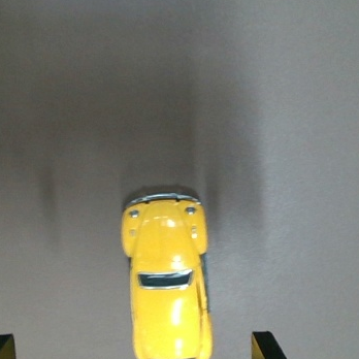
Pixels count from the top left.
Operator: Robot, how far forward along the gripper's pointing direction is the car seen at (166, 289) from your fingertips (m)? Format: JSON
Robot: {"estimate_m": 0.028}
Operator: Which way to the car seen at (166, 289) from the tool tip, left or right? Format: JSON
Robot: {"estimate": "right"}
